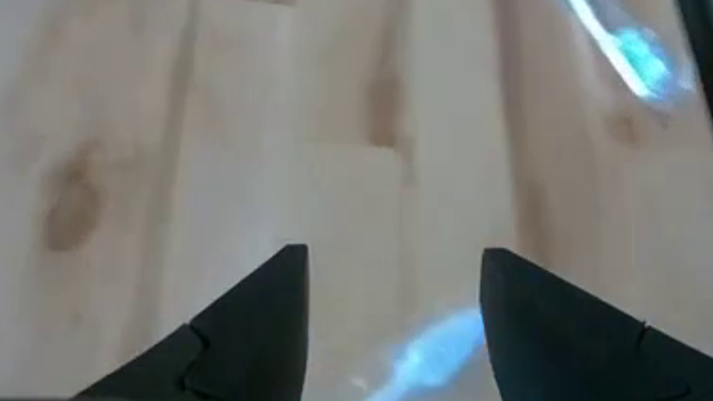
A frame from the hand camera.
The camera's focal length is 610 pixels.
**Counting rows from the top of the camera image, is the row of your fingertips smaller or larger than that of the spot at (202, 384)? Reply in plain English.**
The row number is smaller for the fingertips.

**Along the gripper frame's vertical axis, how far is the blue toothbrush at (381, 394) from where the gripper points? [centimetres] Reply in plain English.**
The up/down move of the end effector in its own frame that lines it up with the blue toothbrush at (381, 394) is 6.3 centimetres down.

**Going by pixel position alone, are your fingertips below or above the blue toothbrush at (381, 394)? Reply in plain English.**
The fingertips appear above the blue toothbrush at (381, 394) in the camera image.

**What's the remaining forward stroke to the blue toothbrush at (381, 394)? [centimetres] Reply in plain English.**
The forward offset of the blue toothbrush at (381, 394) from the gripper's fingertips along the tool axis is 4.7 centimetres.

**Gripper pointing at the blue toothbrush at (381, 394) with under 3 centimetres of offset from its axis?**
no

